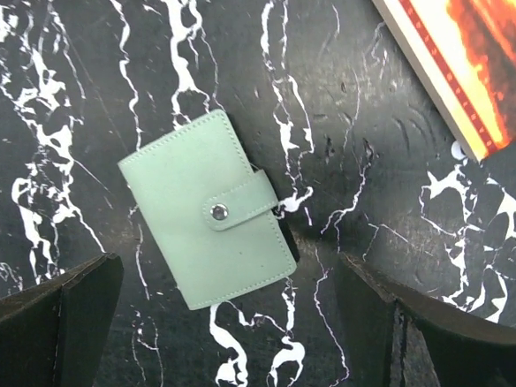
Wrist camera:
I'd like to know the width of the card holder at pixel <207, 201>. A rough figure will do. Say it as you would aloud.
Eighty millimetres

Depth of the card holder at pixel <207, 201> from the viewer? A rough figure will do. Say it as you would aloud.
Two hundred twenty-five millimetres

